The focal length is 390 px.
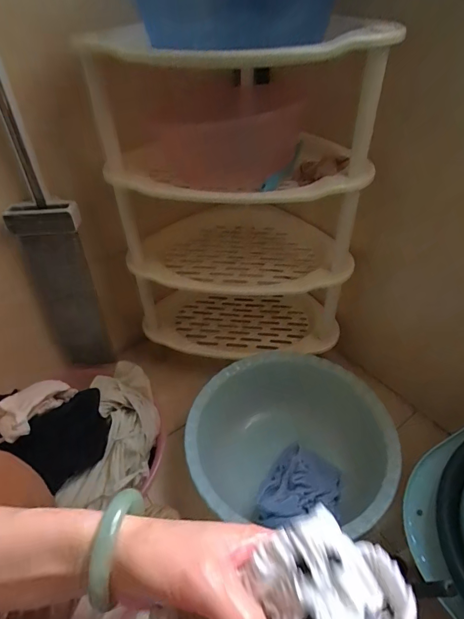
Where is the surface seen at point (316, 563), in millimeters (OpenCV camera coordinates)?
(43, 128, 200)

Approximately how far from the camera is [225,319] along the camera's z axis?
1008 mm

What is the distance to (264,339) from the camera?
37.34 inches

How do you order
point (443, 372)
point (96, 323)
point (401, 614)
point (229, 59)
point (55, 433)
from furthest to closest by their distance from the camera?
point (96, 323)
point (443, 372)
point (55, 433)
point (229, 59)
point (401, 614)

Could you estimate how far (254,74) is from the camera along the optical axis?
0.755m

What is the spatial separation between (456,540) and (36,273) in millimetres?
838

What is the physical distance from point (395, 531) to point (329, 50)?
773mm

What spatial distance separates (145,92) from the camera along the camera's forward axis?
74.4cm

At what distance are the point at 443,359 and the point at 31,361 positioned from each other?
0.891m

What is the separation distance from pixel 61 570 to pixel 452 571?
1.675ft

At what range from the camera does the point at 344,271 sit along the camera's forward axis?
76.3 centimetres

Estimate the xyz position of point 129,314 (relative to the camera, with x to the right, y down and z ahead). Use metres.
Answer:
(-0.272, 0.013, 1.046)

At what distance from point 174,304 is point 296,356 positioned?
0.355 metres

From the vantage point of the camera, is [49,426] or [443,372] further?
[443,372]

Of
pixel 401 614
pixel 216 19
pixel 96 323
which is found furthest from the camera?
pixel 96 323

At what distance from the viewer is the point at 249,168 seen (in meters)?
0.751

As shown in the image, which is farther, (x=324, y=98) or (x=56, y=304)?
(x=56, y=304)

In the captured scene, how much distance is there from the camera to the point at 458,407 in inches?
32.22

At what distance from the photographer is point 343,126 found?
2.313 ft

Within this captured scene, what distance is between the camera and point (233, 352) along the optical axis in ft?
2.989

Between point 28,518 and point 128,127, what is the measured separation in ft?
2.788

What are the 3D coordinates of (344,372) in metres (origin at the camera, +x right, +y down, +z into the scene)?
(0.233, 0.130, 0.818)

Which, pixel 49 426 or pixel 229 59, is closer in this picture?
pixel 229 59
